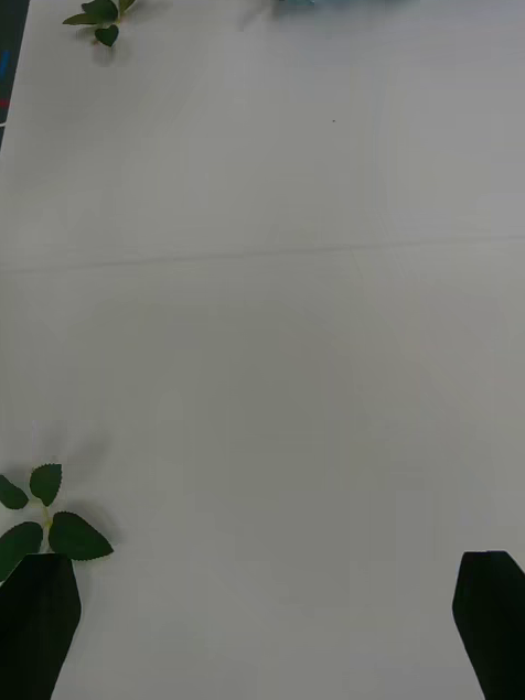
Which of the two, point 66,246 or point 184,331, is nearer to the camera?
point 184,331

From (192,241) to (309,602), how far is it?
0.320 meters

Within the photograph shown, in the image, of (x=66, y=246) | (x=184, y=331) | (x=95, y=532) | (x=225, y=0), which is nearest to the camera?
(x=95, y=532)

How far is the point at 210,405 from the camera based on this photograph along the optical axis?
364 millimetres

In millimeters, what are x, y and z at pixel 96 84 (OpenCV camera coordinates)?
(-190, -304, 488)

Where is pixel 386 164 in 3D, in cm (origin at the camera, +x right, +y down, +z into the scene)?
(11.9, -17.8, 41.6)

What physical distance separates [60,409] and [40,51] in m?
0.447

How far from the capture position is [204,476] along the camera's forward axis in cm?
34.7

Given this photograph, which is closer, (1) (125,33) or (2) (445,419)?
(2) (445,419)

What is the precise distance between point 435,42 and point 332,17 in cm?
11.7

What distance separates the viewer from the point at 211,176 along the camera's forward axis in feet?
1.419

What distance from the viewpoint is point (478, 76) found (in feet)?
1.432

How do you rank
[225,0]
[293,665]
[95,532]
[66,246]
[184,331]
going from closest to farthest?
1. [293,665]
2. [95,532]
3. [184,331]
4. [66,246]
5. [225,0]

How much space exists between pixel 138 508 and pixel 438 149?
424 millimetres

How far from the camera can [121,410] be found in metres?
0.371

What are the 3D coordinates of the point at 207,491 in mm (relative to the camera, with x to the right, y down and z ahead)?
(-43, 112, 344)

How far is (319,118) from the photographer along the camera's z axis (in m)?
0.441

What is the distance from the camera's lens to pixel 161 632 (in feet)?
1.040

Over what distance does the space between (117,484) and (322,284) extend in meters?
0.243

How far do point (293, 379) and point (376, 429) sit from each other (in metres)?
0.077

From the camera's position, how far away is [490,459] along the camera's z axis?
1.081ft

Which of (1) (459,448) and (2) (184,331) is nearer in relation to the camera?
(1) (459,448)

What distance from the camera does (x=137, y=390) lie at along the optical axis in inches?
14.73
